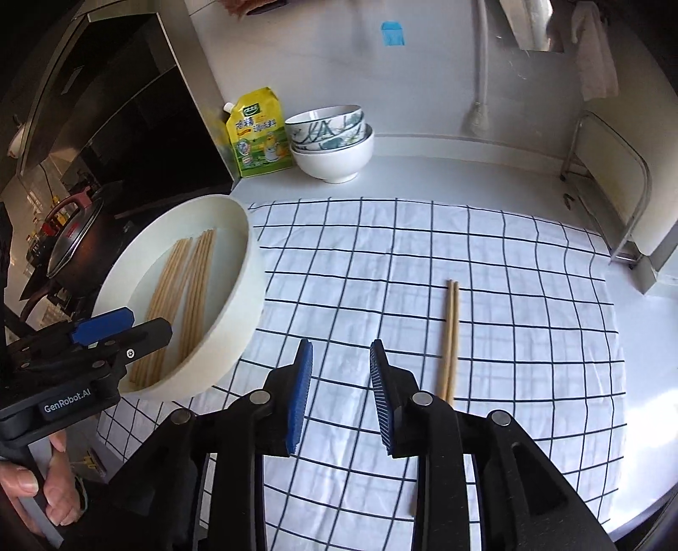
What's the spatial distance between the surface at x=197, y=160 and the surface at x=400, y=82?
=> 16.4 inches.
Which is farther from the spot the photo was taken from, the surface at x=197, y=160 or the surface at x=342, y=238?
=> The surface at x=197, y=160.
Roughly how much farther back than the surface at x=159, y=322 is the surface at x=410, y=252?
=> 6.5 inches.
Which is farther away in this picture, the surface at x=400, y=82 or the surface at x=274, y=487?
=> The surface at x=400, y=82.
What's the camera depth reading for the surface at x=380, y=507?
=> 6.4 inches.
